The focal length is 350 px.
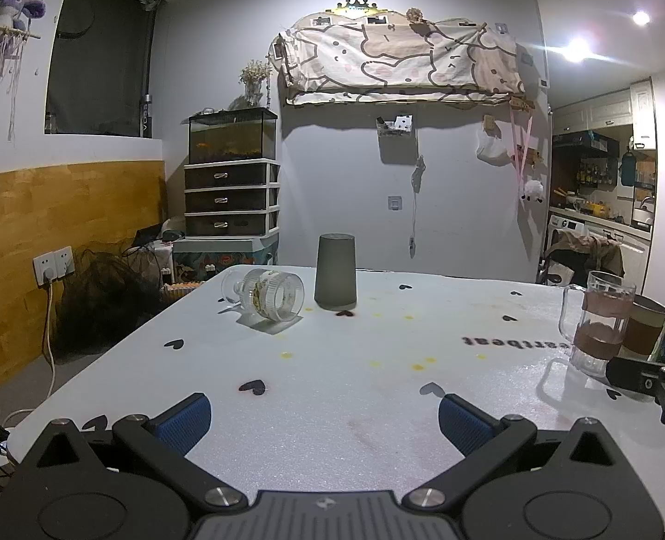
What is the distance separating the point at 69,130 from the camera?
880 millimetres

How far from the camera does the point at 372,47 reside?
1.179 m

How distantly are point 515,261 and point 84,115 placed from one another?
1793 millimetres

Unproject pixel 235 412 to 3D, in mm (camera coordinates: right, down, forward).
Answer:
(-95, 136, 305)

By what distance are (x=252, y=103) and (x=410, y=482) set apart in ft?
4.438

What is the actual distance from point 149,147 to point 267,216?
2.191 feet

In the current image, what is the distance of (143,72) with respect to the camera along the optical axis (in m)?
1.261

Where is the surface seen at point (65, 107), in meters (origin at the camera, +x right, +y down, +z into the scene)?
(-0.905, -0.607, 0.837)

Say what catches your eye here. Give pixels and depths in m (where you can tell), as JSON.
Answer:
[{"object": "clear glass cup", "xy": [271, 293]}, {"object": "white table", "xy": [325, 384], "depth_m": 0.361}, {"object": "dark grey cup", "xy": [335, 271], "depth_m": 0.590}]

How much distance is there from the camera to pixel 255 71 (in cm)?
117.4

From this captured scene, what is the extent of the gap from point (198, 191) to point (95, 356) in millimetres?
702

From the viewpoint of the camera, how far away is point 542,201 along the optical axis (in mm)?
1243

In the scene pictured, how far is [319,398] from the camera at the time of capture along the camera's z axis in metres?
0.333

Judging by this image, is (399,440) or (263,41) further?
(263,41)

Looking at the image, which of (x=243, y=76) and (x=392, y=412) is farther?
(x=243, y=76)

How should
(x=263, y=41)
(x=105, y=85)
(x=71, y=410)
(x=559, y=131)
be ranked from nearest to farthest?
(x=71, y=410), (x=105, y=85), (x=263, y=41), (x=559, y=131)

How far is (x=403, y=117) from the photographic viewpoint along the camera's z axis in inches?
48.64

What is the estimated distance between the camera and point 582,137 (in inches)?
91.40
